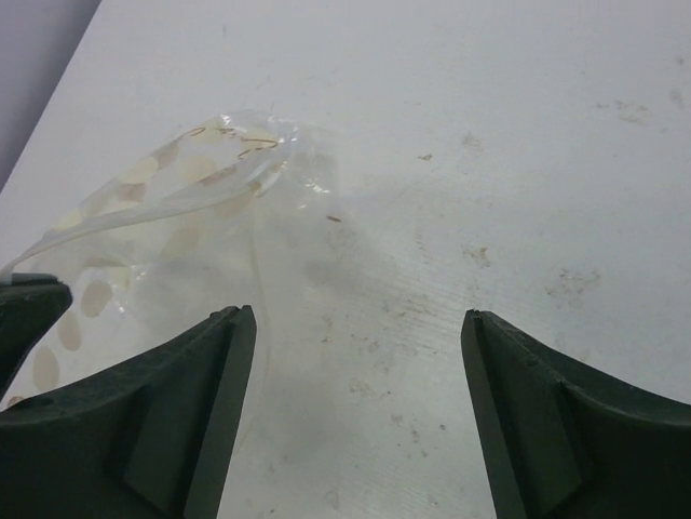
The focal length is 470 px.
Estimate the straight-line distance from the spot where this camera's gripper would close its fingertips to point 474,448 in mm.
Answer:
222

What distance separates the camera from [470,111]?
389 mm

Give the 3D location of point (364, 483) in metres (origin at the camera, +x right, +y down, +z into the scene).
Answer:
(0.014, 0.161, 0.336)

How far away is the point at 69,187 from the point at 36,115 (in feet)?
0.45

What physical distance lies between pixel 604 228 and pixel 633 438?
31.9 cm

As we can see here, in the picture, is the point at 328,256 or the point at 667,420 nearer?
the point at 667,420

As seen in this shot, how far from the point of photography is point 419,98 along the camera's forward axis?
1.331 feet

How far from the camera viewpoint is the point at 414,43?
16.65 inches

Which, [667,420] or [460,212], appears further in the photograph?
[460,212]

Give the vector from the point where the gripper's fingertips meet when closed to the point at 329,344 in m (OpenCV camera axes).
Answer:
(-0.016, 0.049, 0.222)

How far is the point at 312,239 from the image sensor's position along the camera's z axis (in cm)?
40.1

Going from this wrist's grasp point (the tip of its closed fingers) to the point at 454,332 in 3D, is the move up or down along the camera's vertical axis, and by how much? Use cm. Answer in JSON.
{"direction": "down", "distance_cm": 3.6}

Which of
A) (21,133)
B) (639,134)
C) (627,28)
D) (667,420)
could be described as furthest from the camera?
(21,133)

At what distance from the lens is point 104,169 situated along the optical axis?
49.6 centimetres

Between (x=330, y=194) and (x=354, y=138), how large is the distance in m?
0.06

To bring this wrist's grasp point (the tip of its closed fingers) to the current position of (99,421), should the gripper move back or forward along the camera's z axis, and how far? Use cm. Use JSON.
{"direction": "back", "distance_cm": 8.3}

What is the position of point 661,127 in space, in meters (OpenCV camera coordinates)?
(0.237, -0.099, 0.338)

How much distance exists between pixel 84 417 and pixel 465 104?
15.19 inches

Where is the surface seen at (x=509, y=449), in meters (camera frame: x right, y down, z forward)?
(0.037, 0.043, 0.104)

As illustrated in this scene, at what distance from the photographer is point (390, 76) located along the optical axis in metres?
0.42

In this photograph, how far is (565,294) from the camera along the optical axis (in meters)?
0.33

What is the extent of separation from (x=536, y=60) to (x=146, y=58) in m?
0.41

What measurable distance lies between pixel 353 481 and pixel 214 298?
0.623ft

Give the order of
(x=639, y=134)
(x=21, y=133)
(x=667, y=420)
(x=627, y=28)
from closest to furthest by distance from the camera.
1. (x=667, y=420)
2. (x=639, y=134)
3. (x=627, y=28)
4. (x=21, y=133)

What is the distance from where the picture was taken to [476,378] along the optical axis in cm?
13.4

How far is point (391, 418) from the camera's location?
342mm

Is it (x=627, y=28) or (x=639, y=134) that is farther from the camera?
(x=627, y=28)
